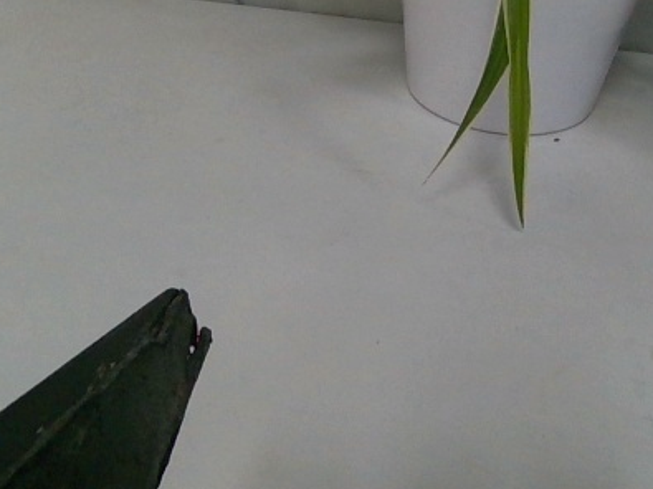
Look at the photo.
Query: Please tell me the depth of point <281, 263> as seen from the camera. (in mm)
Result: 336 mm.
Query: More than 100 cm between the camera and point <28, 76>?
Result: No.
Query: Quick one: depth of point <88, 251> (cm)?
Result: 34.3 cm.
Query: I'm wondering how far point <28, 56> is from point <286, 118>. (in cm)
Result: 22.6 cm.
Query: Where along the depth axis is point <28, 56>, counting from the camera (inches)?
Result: 21.0 in.
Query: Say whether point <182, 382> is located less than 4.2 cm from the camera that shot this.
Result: No.
